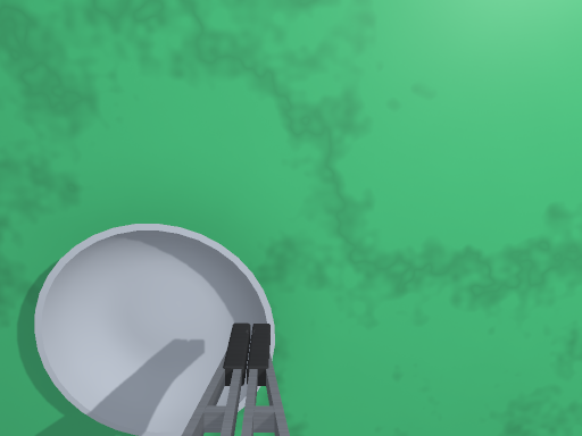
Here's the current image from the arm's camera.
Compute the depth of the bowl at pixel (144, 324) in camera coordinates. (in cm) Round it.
21 cm
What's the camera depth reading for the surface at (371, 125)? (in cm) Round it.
19 cm
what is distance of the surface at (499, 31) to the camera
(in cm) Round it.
18 cm
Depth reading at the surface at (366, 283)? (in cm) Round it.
21 cm
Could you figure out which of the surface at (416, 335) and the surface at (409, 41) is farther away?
The surface at (416, 335)
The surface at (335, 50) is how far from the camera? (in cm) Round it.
18 cm
